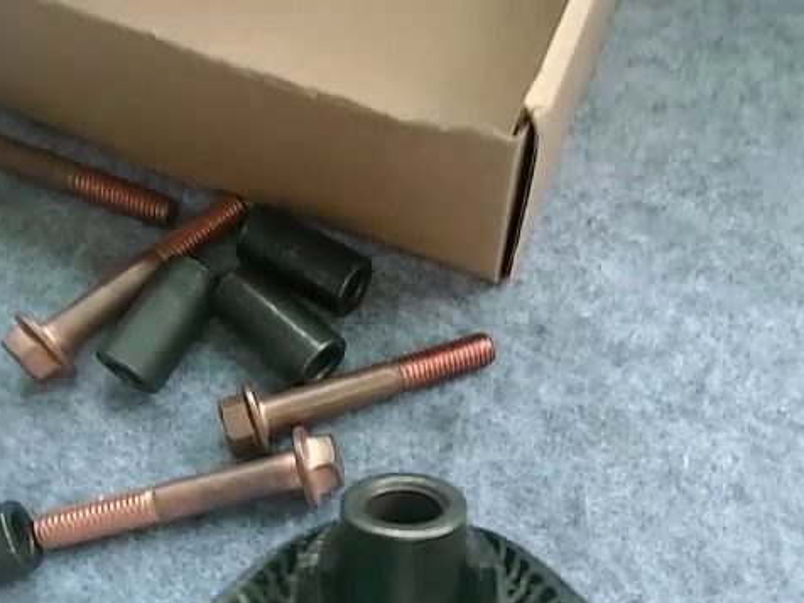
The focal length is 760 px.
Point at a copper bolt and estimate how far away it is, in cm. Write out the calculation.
Location: (252, 421)
Edges: (224, 426), (487, 365)
Apparent size = sqrt((487 - 224)**2 + (426 - 365)**2) = 270 px
Actual size ~ 7.1 cm
Depth = focal length * actual size / apparent size = 760 * 7.1 / 270 = 20.0 cm
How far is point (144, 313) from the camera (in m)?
0.20
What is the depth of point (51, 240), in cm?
22.3
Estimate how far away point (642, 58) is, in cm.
26.4
